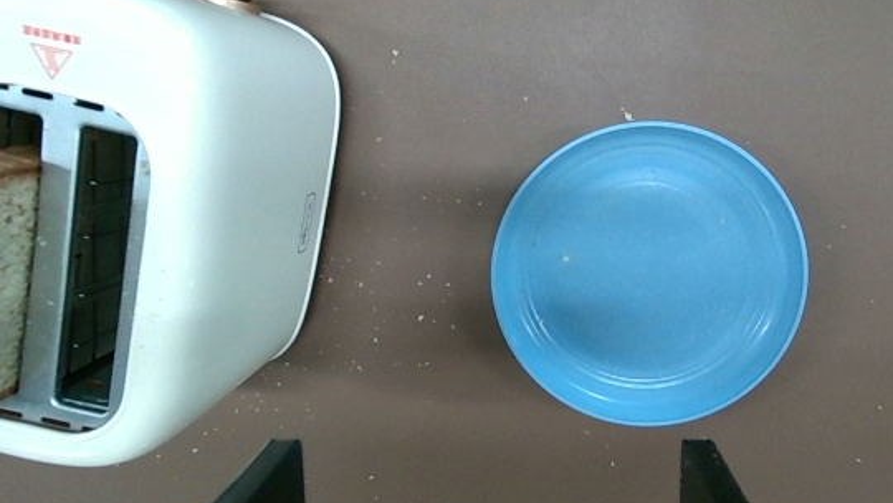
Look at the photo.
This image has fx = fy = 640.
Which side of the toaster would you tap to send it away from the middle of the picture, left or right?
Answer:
right
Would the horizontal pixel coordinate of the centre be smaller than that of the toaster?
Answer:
no
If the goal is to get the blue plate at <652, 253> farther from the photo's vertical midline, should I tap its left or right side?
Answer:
left
